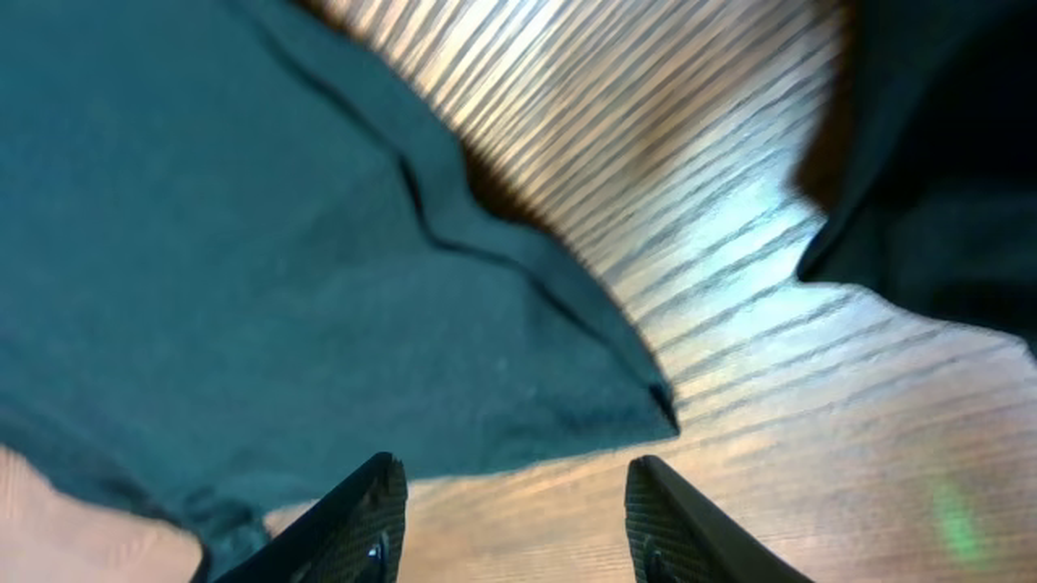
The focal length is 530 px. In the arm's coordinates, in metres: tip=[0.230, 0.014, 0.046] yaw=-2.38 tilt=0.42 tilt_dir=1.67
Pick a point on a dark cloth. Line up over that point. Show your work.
Dark cloth: pixel (282, 316)
Spot straight below the gripper: (574, 279)
Gap right in the image ≈ -0.102 m
Gap up in the image ≈ -0.044 m
Image right, in the arm's axes = (cos(yaw), sin(yaw)) = (cos(-2.38), sin(-2.38)) = (-0.724, -0.690)
Image up, in the arm's axes = (-sin(yaw), cos(yaw)) = (0.690, -0.724)
Move = gap right · image right + gap up · image up = -0.102 · (-0.724, -0.690) + (-0.044) · (0.690, -0.724) = (0.043, 0.102) m
Goal = tip + move = (0.230, 0.014) + (0.043, 0.102) = (0.273, 0.116) m
Distance to move = √(0.043² + 0.102²) = 0.111 m
Lined up before the move (within 0.02 m)? 0.111 ≥ 0.02, so no
